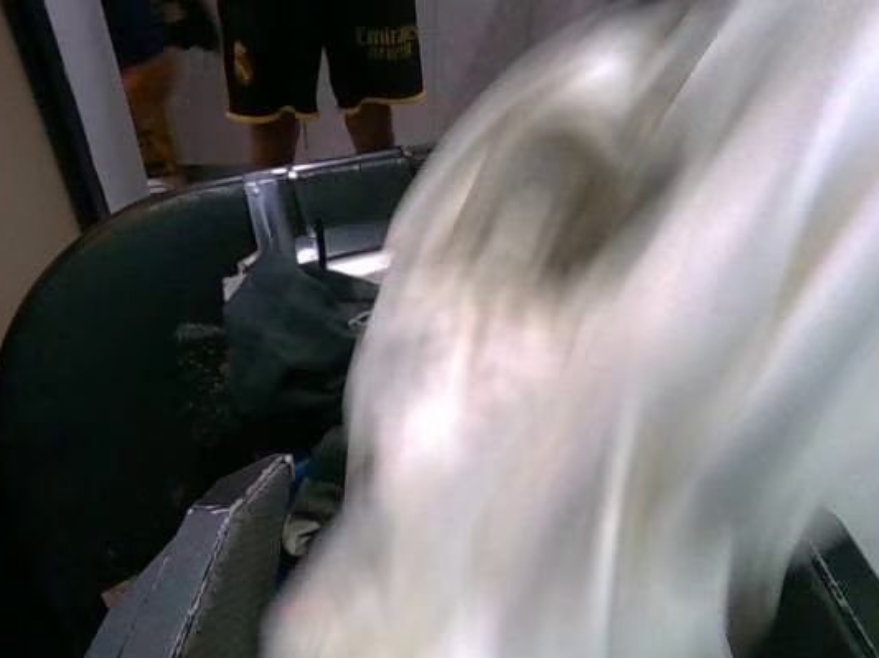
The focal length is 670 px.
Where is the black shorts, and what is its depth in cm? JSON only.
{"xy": [380, 66], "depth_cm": 105.6}
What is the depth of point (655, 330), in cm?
6.9
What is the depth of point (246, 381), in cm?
22.7
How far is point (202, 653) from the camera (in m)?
0.071
